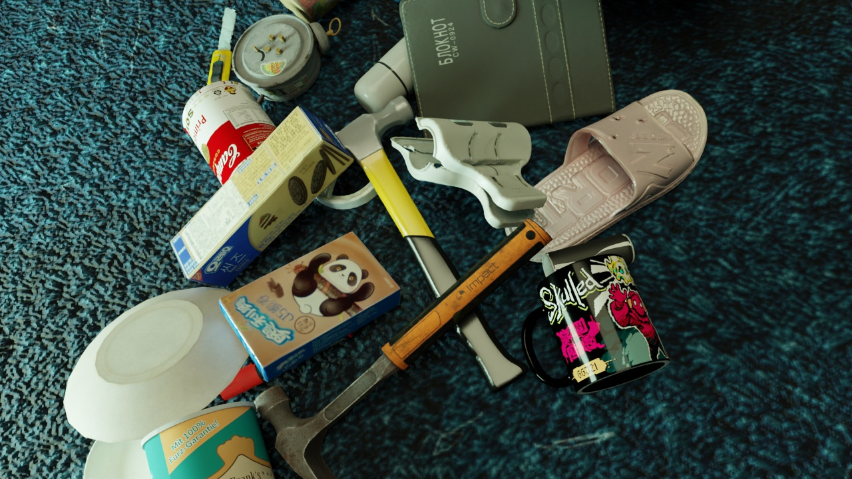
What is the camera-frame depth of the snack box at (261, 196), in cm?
63.1
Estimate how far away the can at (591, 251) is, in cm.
57.9
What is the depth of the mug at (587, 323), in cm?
54.4
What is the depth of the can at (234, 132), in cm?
68.1
